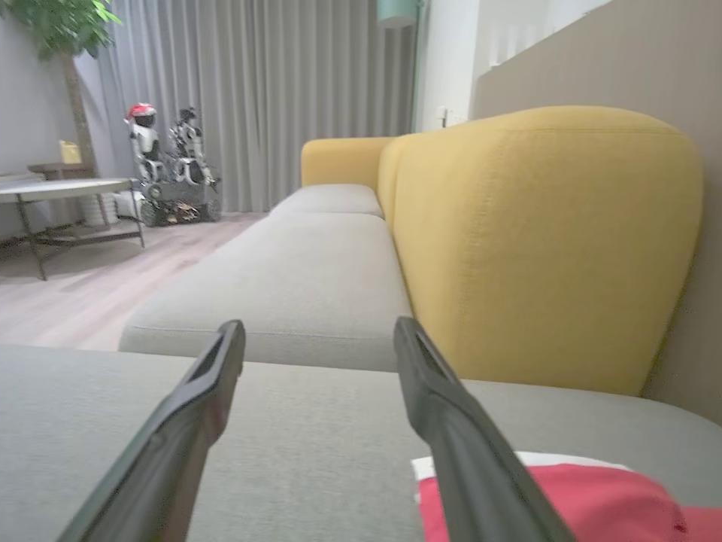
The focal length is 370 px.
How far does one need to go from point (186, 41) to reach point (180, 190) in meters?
1.401

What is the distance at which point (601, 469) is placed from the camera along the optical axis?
0.705 feet

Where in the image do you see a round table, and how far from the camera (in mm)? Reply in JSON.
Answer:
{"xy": [51, 192], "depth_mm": 1721}

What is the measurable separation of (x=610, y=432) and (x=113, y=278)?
2.117 metres

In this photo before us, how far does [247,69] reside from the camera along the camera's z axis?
3.428 metres

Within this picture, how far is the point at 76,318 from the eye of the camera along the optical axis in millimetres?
1355

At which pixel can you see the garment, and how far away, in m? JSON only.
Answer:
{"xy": [577, 500], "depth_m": 0.196}

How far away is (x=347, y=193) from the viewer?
7.280 ft

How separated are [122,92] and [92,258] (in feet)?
7.216

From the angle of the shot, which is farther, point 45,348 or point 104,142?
point 104,142

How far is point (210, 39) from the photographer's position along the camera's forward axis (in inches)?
131.73

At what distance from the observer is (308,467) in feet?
0.950

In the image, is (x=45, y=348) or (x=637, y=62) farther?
(x=637, y=62)

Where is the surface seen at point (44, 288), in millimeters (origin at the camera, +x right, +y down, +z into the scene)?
(-1559, 79, 1635)

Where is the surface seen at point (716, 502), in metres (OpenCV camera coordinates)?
(0.280, 0.182, 0.296)

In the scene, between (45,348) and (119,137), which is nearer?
(45,348)

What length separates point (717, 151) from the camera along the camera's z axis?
523 mm

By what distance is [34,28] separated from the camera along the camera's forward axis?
2.526 metres

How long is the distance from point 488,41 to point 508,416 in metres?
1.674
